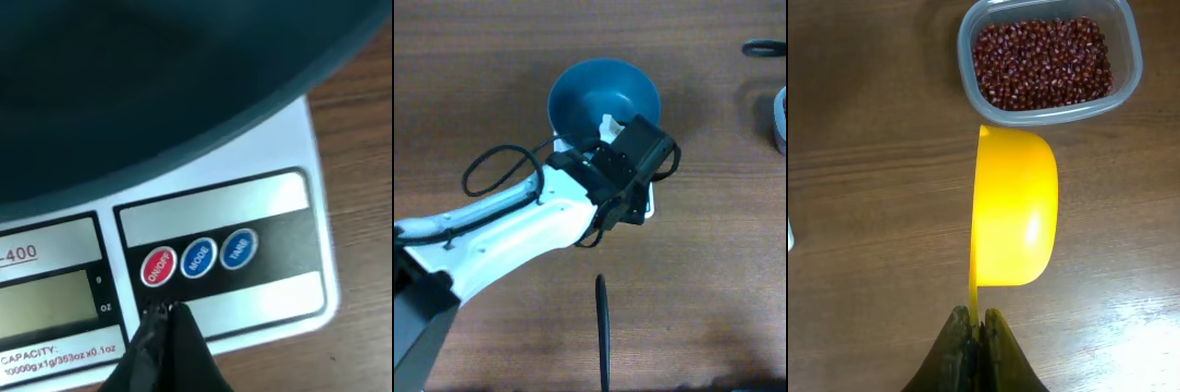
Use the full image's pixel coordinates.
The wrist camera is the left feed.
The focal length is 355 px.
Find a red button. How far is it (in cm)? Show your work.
Position in the image: (159, 267)
Edge pixels: (147, 284), (171, 248)
Apparent size = √((171 − 147)² + (284 − 248)²) = 43 px
Actual size ≈ 1.6 cm
Depth = focal length × actual size ÷ apparent size = 355 × 1.6 ÷ 43 = 13.2 cm
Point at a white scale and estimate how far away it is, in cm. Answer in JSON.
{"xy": [289, 294], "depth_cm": 12.9}
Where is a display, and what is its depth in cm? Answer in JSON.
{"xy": [23, 311], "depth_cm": 12.3}
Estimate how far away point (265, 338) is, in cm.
13.1
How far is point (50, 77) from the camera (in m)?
0.108
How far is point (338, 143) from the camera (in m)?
0.146
